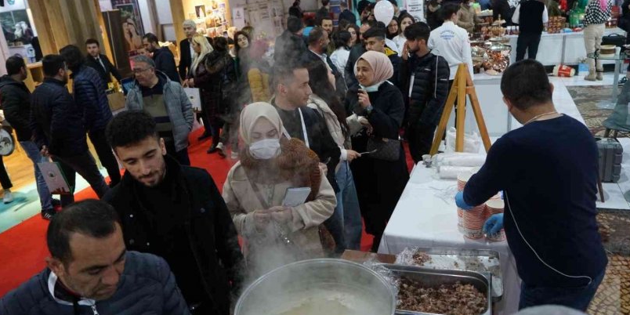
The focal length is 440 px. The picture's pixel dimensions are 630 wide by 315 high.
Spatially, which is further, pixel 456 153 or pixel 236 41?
pixel 236 41

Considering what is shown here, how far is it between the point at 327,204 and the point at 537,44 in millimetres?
8315

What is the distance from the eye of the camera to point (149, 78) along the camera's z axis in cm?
397

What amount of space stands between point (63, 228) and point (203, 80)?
207 inches

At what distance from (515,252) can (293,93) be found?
4.86 ft

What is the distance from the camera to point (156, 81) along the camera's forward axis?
4060 mm

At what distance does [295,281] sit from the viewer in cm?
156

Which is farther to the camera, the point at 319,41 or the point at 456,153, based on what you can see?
the point at 319,41

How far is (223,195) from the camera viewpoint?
2218 mm

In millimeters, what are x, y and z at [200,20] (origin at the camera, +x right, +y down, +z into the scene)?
(-2658, -3168, 10276)

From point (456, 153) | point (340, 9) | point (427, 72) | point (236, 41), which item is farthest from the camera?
point (340, 9)

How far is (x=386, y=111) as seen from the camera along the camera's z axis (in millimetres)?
3337

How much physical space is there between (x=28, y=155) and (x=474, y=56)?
614cm

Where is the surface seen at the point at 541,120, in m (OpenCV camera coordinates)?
(0.87, -0.14, 1.69)

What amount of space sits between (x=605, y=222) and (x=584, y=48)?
6.96 m

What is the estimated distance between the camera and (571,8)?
10.8 metres

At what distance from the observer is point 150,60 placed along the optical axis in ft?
13.1

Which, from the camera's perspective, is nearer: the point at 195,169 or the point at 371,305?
the point at 371,305

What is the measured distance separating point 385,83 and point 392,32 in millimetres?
3984

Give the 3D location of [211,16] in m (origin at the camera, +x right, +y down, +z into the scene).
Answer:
(-2.39, -3.28, 10.29)

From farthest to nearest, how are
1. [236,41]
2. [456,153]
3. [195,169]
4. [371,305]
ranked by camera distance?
1. [236,41]
2. [456,153]
3. [195,169]
4. [371,305]

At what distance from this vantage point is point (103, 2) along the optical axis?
500 inches

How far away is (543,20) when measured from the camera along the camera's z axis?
849 centimetres
